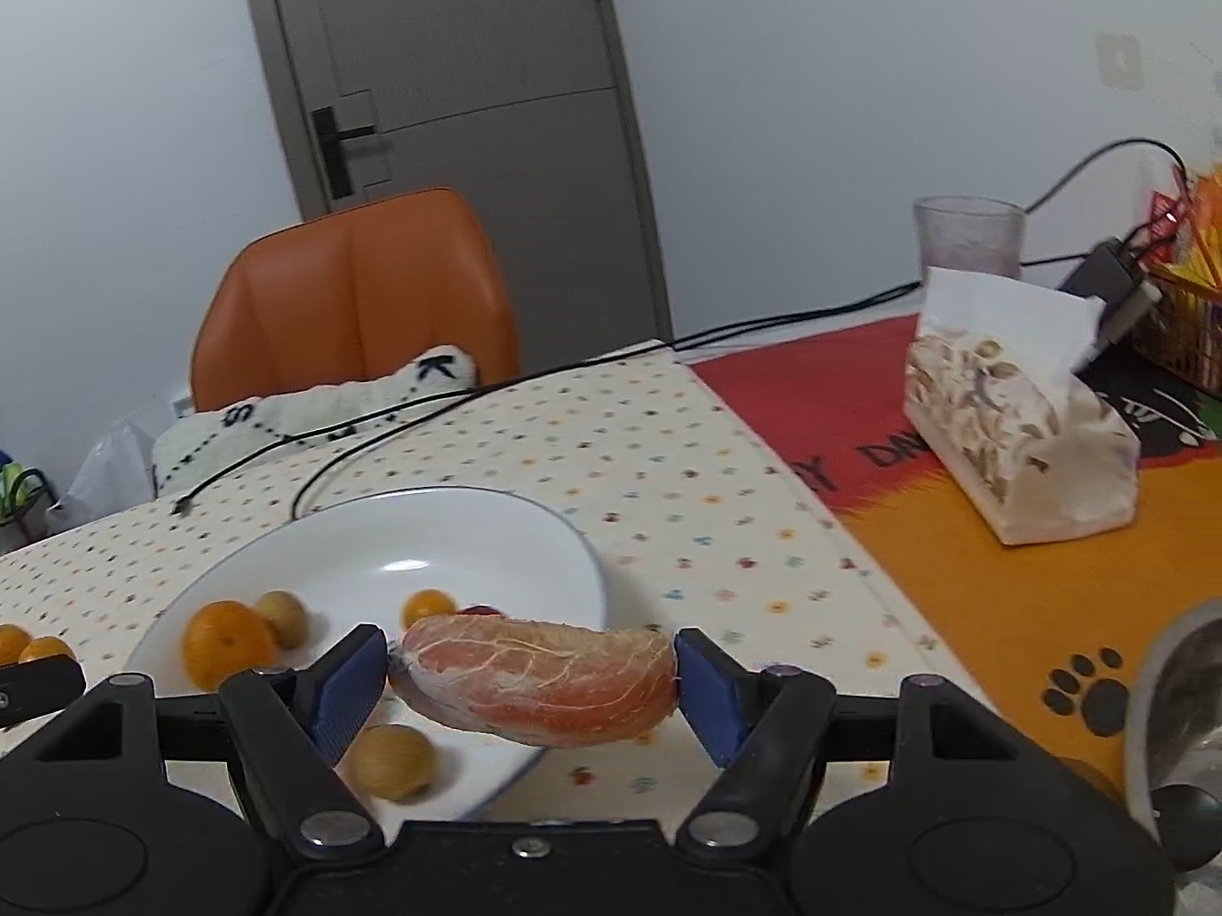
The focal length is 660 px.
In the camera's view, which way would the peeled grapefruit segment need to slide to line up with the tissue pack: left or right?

right

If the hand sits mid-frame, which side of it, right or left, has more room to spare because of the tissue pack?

left

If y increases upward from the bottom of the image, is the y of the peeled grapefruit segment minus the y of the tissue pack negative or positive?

negative

